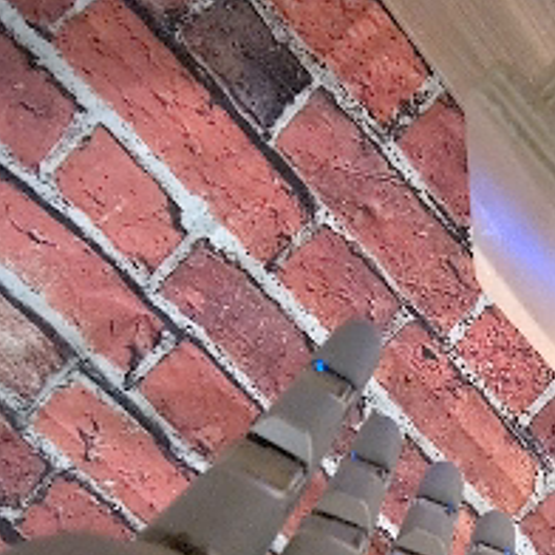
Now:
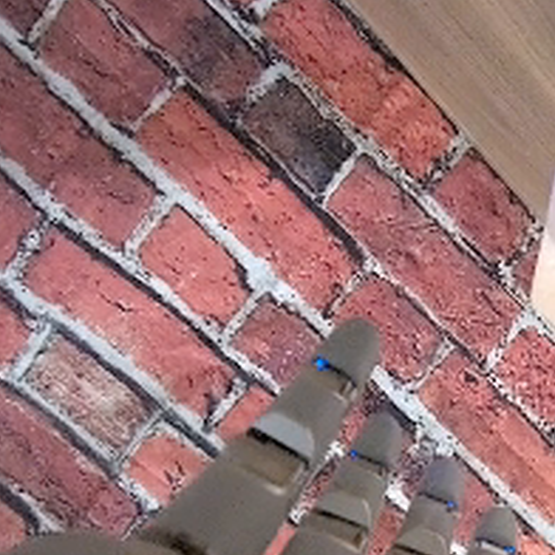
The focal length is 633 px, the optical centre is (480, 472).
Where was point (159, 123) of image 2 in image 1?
[84, 26]
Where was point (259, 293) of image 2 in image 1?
[194, 236]
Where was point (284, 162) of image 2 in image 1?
[228, 88]
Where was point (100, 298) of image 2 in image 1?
[10, 225]
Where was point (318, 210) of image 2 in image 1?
[265, 148]
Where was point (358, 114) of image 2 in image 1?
[317, 40]
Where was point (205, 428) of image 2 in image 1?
[125, 384]
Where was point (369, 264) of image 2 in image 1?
[321, 215]
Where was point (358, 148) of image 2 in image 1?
[314, 80]
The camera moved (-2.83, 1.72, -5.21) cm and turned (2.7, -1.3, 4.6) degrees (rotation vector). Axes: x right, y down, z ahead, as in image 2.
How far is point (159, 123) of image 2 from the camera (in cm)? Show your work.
Match in image 1: (84, 26)
Lens distortion: small, but non-square pixels can throw off triangulation
Depth ~ 51.4 cm
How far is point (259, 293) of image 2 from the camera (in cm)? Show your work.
Match in image 1: (194, 236)
Lens distortion: small, but non-square pixels can throw off triangulation
Depth ~ 55.5 cm
